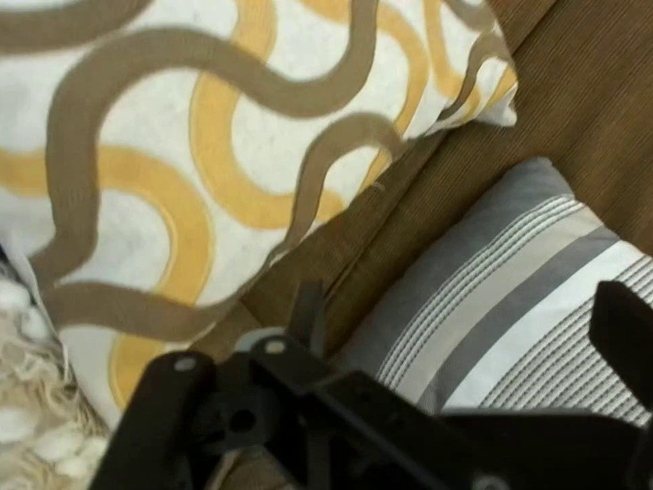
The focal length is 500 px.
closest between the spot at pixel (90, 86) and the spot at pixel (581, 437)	the spot at pixel (581, 437)
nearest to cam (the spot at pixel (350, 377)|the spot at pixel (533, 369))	the spot at pixel (350, 377)
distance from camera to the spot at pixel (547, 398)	42 centimeters
